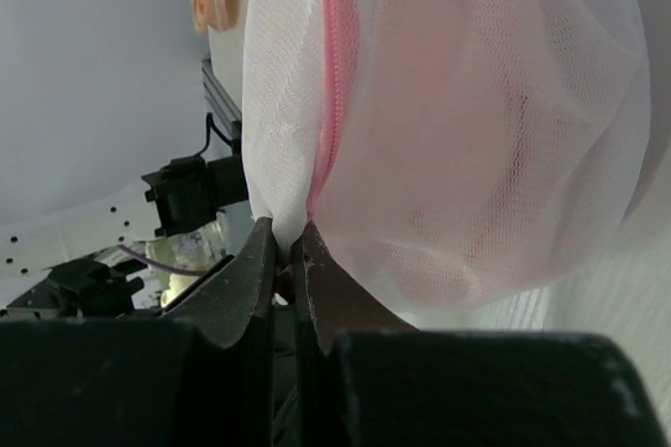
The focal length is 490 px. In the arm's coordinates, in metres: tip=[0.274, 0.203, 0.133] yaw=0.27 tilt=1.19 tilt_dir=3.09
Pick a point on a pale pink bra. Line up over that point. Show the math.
Pale pink bra: at (498, 106)
Going straight down, the gripper lands at: (568, 148)
Offset right in the picture ≈ 0.013 m (as if seen from straight overhead; perspective puts the point's pixel left of the landing spot)
Offset up in the picture ≈ 0.035 m
Picture right, in the arm's axes = (cos(yaw), sin(yaw)) = (cos(0.27), sin(0.27)) = (0.964, 0.267)
Picture up, in the arm's axes = (-sin(yaw), cos(yaw)) = (-0.267, 0.964)
Move = offset right × picture right + offset up × picture up = 0.013 × (0.964, 0.267) + 0.035 × (-0.267, 0.964) = (0.003, 0.037) m
Goal = tip + move = (0.274, 0.203) + (0.003, 0.037) = (0.277, 0.240) m
Distance to move = √(0.003² + 0.037²) = 0.037 m
Lined up already (within 0.02 m)? 0.037 ≥ 0.02, so no
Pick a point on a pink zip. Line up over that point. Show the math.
Pink zip: at (331, 43)
Going straight down, the gripper lands at: (568, 148)
Offset right in the picture ≈ 0.013 m (as if seen from straight overhead; perspective puts the point's pixel left of the landing spot)
Offset up in the picture ≈ 0.061 m
Picture right, in the arm's axes = (cos(yaw), sin(yaw)) = (cos(0.27), sin(0.27)) = (0.964, 0.267)
Picture up, in the arm's axes = (-sin(yaw), cos(yaw)) = (-0.267, 0.964)
Move = offset right × picture right + offset up × picture up = 0.013 × (0.964, 0.267) + 0.061 × (-0.267, 0.964) = (-0.004, 0.062) m
Goal = tip + move = (0.274, 0.203) + (-0.004, 0.062) = (0.270, 0.265) m
Distance to move = √((-0.004)² + 0.062²) = 0.062 m
Lined up already (within 0.02 m)? 0.062 ≥ 0.02, so no
